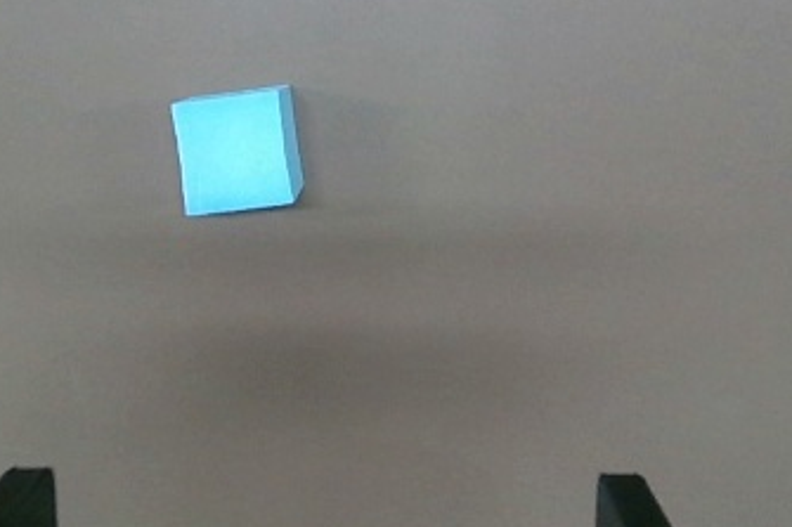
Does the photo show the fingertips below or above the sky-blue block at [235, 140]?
The fingertips appear below the sky-blue block at [235, 140] in the photo.
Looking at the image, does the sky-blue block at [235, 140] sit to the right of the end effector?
no
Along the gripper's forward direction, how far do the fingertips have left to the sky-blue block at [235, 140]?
The sky-blue block at [235, 140] is 33.3 cm ahead.
